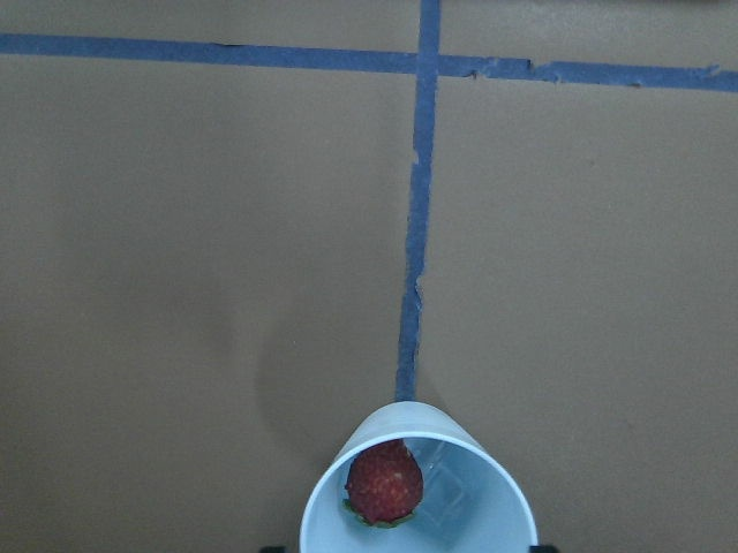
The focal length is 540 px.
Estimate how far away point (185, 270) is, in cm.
25.8
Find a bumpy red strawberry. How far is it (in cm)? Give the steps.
Position in the image: (383, 482)
Edges: (347, 503), (418, 468)
Size in the image = sqrt((418 - 347)^2 + (503 - 468)^2) = 79 px
Physical size ≈ 3.4 cm
Depth = focal length * physical size / size in the image = 540 * 3.4 / 79 = 23.2 cm
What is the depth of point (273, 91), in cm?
25.5
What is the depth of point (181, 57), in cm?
25.6
